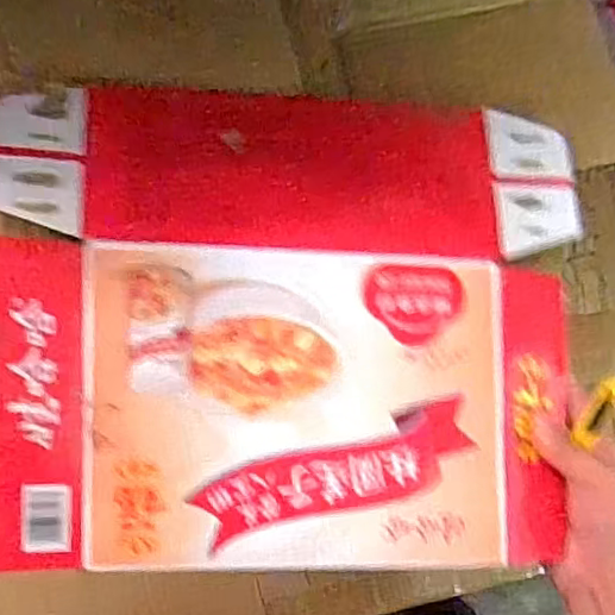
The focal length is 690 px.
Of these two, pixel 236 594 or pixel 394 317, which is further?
pixel 236 594

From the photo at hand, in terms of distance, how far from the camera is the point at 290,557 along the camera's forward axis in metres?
0.422

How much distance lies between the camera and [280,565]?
1.378ft

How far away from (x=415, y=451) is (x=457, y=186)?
0.190 m

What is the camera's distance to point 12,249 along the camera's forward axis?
0.413m

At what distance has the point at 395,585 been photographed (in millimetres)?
667

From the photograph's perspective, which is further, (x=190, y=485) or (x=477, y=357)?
(x=477, y=357)

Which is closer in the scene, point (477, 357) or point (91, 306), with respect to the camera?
point (91, 306)

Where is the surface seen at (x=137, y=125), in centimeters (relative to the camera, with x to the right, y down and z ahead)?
(-11.4, -11.4, 47.8)

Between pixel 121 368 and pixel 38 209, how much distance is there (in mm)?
111

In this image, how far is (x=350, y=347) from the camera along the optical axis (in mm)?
456

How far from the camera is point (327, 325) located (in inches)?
17.99

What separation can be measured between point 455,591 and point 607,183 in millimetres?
451

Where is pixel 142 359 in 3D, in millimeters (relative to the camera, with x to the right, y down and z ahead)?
(-104, 35, 424)

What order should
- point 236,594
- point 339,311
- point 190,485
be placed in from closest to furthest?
1. point 190,485
2. point 339,311
3. point 236,594

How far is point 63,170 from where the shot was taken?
0.453 m

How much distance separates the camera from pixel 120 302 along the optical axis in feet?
1.407

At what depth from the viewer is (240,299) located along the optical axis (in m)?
0.448

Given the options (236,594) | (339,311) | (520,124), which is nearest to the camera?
(339,311)

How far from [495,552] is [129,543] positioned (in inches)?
9.40

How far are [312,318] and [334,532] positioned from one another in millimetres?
139

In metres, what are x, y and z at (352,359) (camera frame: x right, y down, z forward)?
(0.028, 0.038, 0.454)

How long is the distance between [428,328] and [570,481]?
14.7 cm
